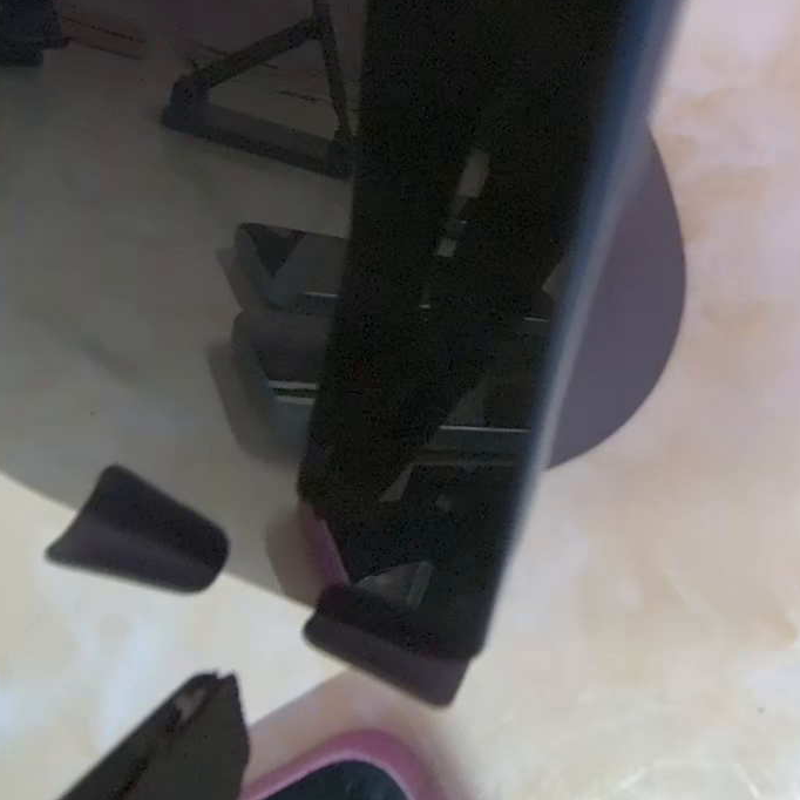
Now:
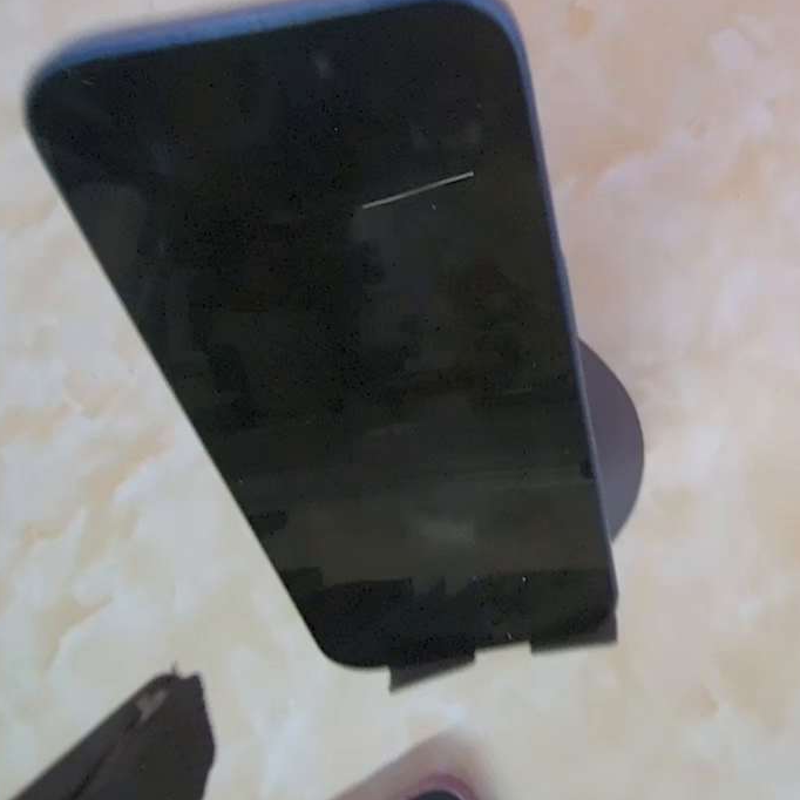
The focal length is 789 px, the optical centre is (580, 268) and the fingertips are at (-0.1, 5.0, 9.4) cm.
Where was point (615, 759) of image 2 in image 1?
[639, 708]
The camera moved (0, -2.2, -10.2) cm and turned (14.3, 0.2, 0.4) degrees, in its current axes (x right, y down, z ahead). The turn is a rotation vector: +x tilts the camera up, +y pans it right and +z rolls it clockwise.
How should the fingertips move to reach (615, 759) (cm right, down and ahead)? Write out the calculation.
Same point in image 1: (639, 708)
Lens distortion: small
Corrected for the turn = (639, 708) rotated by (-14.3, -0.2, -0.4) degrees = (652, 1015)
Parallax in y = 1015 - 759 = 256 px
Pixels from centre = 1015 - 268 = 747 px
Depth = (focal length * move down - pixels from centre * move ahead) / parallax = (789 * (-2.2) - 747 * (-10.2)) / 256 = (-1735.8 - (-7619.4)) / 256 = 5883.6 / 256 = 23.0 cm
Right of the camera ~ 1.0 cm
Down from the camera ~ 13.4 cm
Offset = (right, down, depth) - fingertips = (1.0, 13.4, 23.0) - (-0.1, 5.0, 9.4) = (1.1, 8.4, 13.6) cm
Between the fingers? no
